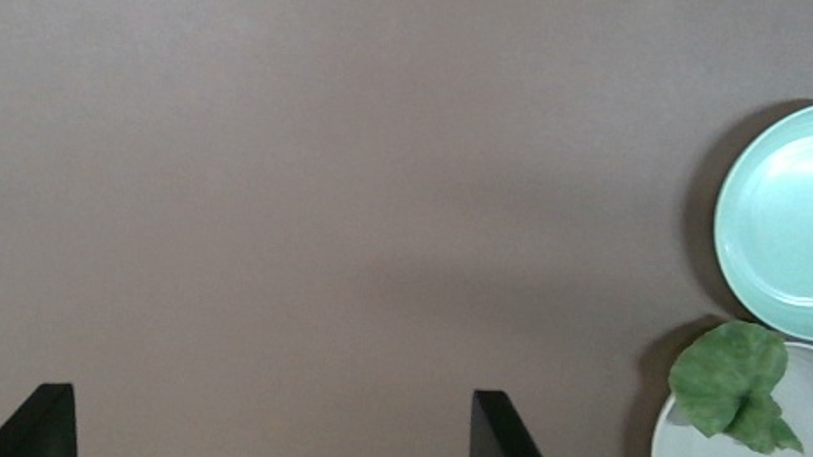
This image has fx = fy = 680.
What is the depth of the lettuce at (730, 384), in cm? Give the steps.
Actual size ≈ 10.2 cm
Opposite edges: (721, 325), (740, 442)
Size in the image = √((740 - 721)² + (442 - 325)²) = 119 px
Depth = focal length · actual size / size in the image = 680 · 10.2 / 119 = 58.3 cm
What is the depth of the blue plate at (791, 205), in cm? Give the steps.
Actual size ≈ 18.0 cm
Opposite edges: (790, 115), (790, 334)
Size in the image = 334 - 115 = 219 px
Depth = focal length · actual size / size in the image = 680 · 18.0 / 219 = 55.9 cm
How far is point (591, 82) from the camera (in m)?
0.556
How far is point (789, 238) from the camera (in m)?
0.558
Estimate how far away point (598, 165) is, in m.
0.563
